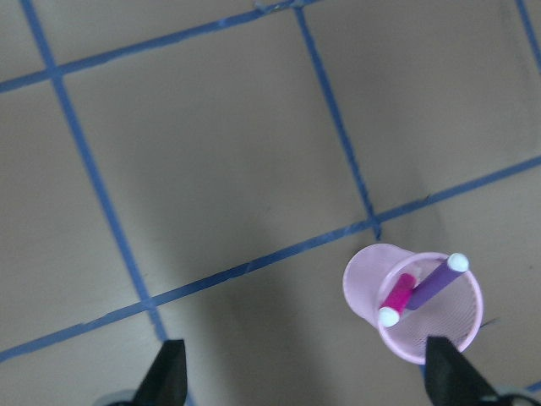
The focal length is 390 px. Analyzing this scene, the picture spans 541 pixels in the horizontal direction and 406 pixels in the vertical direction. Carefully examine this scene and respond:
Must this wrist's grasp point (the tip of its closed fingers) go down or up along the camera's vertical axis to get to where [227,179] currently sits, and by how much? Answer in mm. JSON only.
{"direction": "up", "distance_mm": 81}

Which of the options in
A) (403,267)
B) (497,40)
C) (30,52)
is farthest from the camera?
(497,40)

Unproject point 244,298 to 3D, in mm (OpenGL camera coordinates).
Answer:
(-31, -99, -405)

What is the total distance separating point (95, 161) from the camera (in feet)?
1.254

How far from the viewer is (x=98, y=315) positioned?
1.282 feet

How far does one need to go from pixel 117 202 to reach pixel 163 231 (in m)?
0.052

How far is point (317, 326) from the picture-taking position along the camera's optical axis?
1.358 ft

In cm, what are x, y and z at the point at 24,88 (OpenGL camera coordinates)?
(-23.8, 10.9, -37.2)

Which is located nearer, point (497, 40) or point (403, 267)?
point (403, 267)

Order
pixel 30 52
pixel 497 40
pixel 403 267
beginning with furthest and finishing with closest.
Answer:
1. pixel 497 40
2. pixel 30 52
3. pixel 403 267

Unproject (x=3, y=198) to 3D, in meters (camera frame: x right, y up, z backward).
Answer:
(-0.261, 0.004, -0.375)

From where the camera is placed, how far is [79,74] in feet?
1.234

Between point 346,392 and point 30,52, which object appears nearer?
point 30,52

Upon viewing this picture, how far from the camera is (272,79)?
0.395m

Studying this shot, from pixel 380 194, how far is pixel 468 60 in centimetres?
17.1

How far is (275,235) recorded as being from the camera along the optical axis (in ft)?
1.325

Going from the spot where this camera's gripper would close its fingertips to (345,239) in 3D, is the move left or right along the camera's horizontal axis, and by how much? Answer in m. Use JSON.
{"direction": "right", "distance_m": 0.063}

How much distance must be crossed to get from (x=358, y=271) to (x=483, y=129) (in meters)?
0.207

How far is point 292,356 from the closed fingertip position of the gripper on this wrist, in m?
0.274

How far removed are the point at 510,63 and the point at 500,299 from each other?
0.846 ft

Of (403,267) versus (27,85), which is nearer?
(403,267)

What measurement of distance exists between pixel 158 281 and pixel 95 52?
0.762 feet

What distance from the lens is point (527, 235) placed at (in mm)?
432

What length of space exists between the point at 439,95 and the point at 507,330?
0.891 ft

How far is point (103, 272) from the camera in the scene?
38.9 centimetres

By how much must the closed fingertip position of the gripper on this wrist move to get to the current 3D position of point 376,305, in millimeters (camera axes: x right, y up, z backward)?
(72, -26, -158)

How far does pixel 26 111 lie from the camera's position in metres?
0.373
